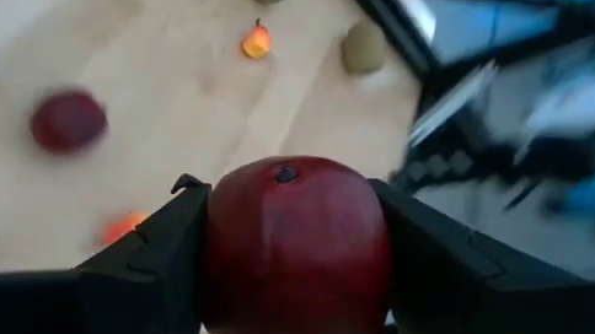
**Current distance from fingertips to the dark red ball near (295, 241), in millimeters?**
34

